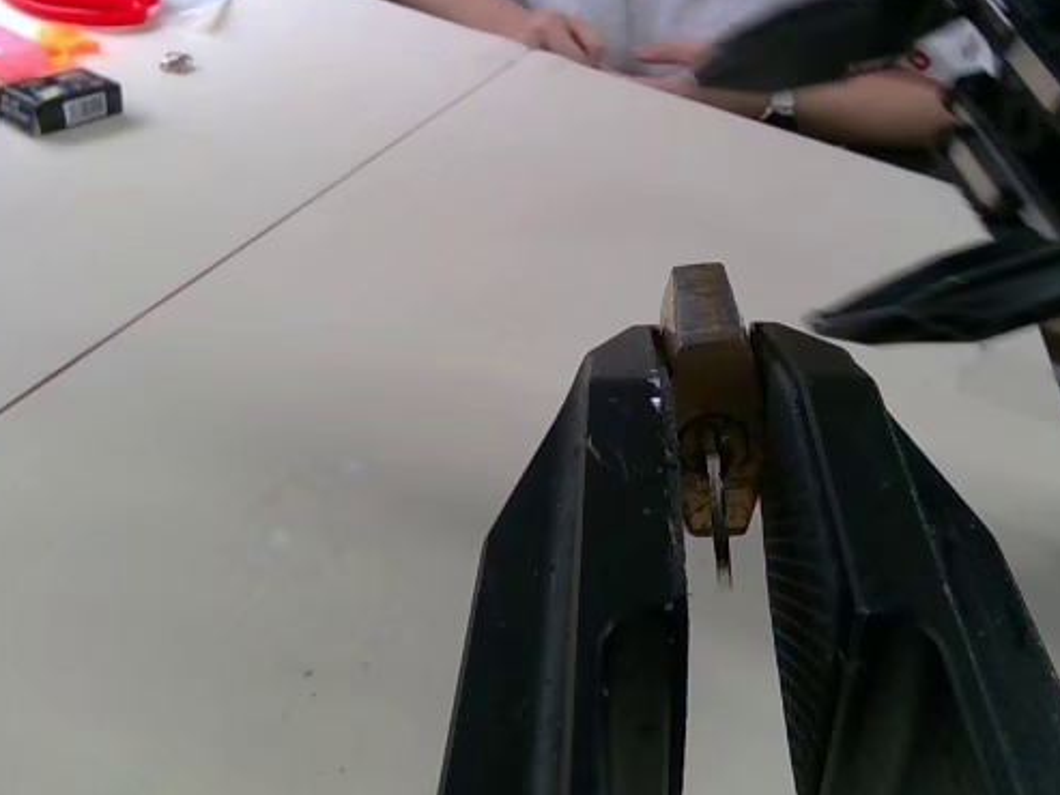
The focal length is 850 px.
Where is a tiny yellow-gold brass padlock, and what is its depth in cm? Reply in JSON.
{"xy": [708, 394], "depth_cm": 9.0}
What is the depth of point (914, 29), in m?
0.208
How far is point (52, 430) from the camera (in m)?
0.247
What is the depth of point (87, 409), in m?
0.256
